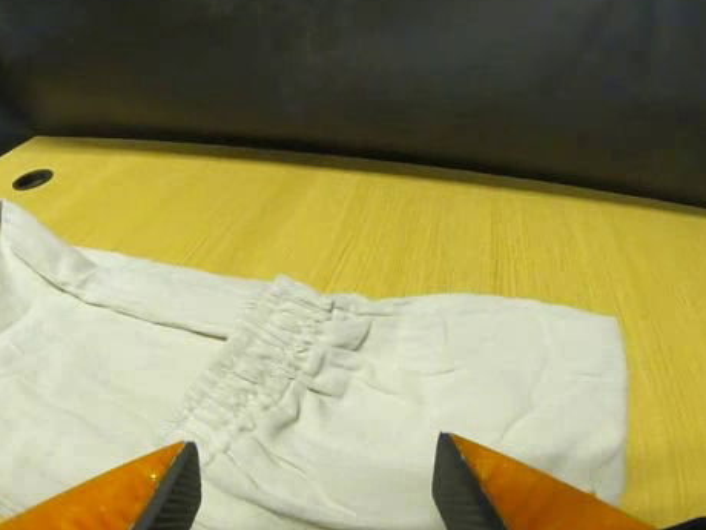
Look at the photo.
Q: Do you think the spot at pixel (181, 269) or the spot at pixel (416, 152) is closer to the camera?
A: The spot at pixel (181, 269).
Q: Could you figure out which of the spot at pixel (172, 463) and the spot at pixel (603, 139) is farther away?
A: The spot at pixel (603, 139).
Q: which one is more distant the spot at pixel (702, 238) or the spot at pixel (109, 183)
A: The spot at pixel (109, 183).
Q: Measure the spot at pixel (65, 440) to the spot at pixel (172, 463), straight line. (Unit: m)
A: 0.151m.
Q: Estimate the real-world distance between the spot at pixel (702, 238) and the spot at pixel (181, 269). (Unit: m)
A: 0.521m.
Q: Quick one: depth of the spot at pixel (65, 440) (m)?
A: 0.223m.
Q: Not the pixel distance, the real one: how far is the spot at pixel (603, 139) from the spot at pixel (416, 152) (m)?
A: 0.209m.
